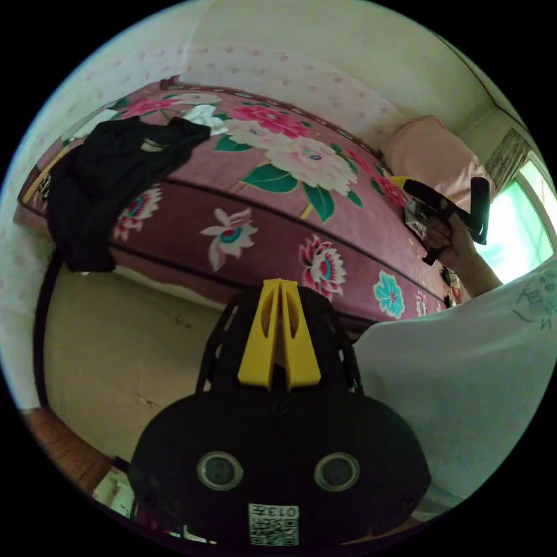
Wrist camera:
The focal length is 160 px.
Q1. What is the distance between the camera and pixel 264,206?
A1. The camera is 20.0 inches from pixel 264,206.

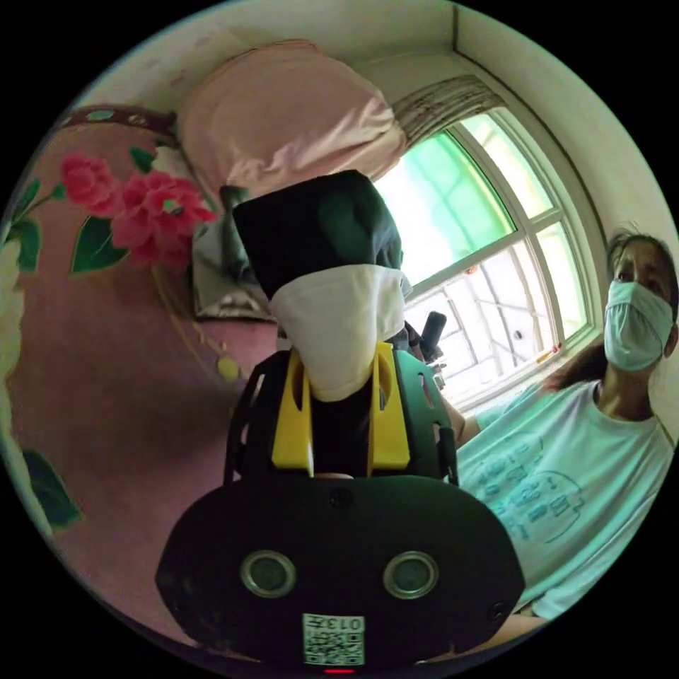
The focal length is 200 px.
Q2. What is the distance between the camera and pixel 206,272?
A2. The camera is 18.3 inches from pixel 206,272.

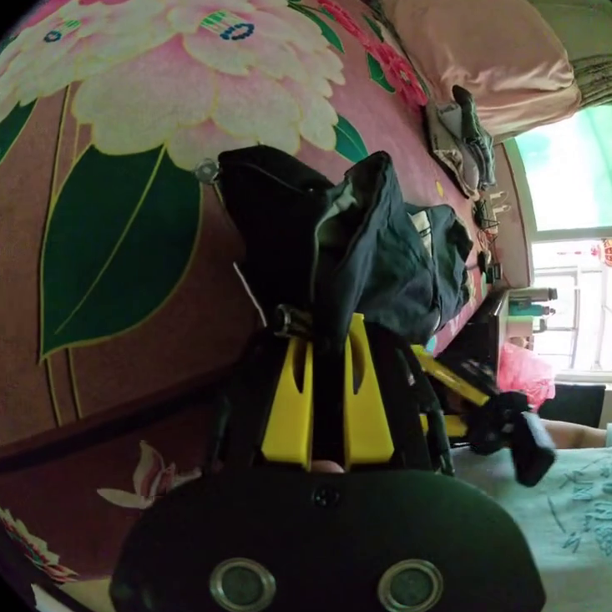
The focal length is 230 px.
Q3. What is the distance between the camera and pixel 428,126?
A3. The camera is 30.3 inches from pixel 428,126.

